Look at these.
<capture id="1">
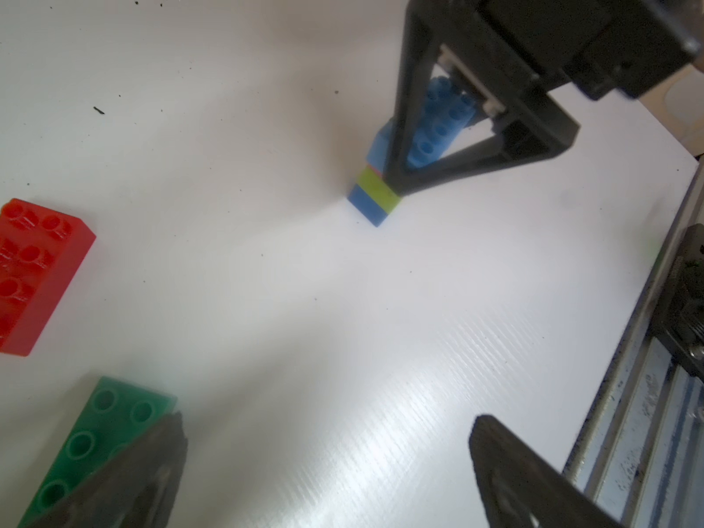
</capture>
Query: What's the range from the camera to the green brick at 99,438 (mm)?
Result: 112
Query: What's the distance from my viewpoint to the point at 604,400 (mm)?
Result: 249
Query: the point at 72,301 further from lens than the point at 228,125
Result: No.
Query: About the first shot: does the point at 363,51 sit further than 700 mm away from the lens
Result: No.
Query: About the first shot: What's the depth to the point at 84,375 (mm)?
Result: 132
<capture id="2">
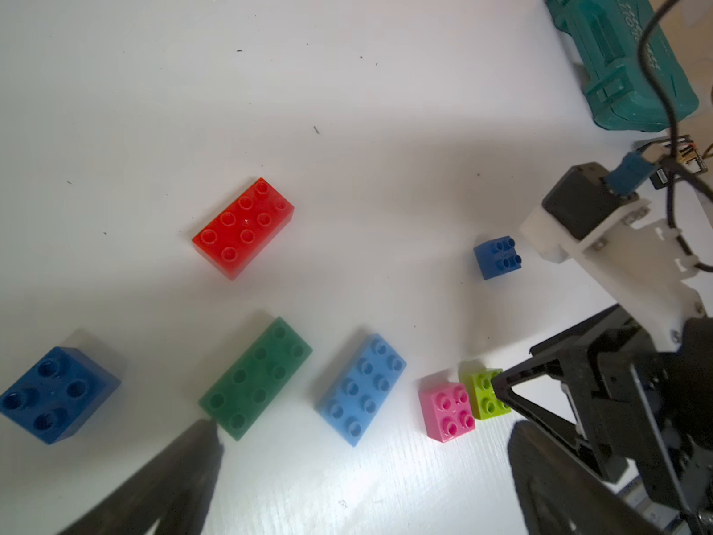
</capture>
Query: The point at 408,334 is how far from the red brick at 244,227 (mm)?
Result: 147
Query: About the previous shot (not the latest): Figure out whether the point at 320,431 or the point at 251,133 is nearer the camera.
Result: point at 320,431
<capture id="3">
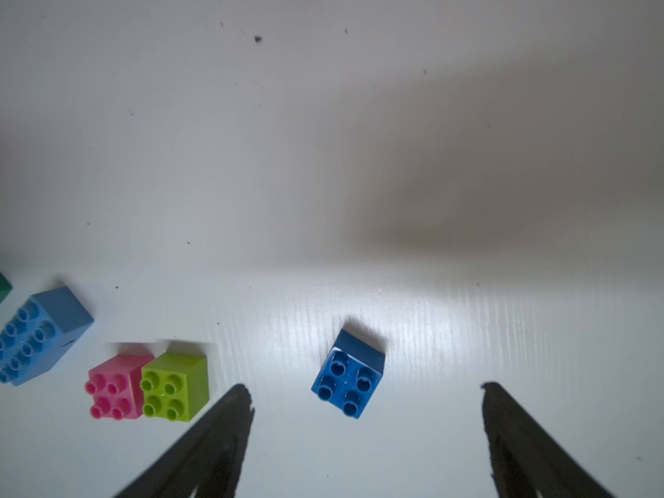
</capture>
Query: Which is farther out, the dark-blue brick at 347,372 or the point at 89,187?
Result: point at 89,187
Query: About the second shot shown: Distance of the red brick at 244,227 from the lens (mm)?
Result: 204
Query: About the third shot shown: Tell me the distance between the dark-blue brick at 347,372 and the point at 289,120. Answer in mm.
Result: 142
